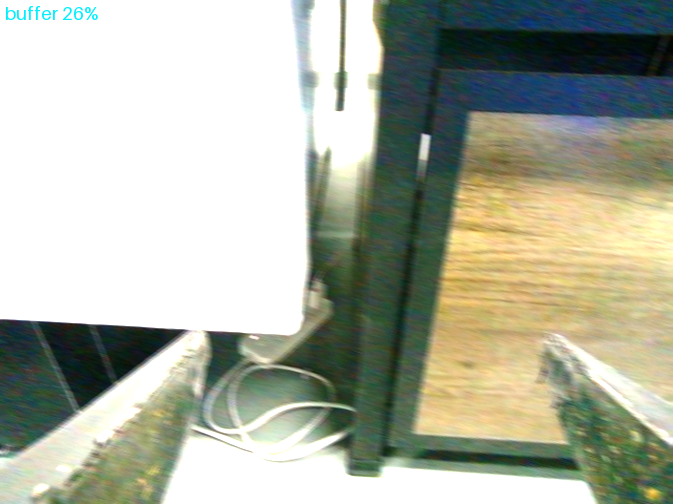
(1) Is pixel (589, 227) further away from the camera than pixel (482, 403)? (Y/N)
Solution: N
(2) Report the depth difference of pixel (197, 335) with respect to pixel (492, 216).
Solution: -298 mm
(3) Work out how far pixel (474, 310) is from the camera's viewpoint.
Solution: 450 mm
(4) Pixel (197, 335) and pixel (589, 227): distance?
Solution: 403 mm
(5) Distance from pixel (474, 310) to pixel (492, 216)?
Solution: 112 mm
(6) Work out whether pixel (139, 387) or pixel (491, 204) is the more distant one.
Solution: Pixel (491, 204)
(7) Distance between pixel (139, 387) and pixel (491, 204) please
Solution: 364 mm
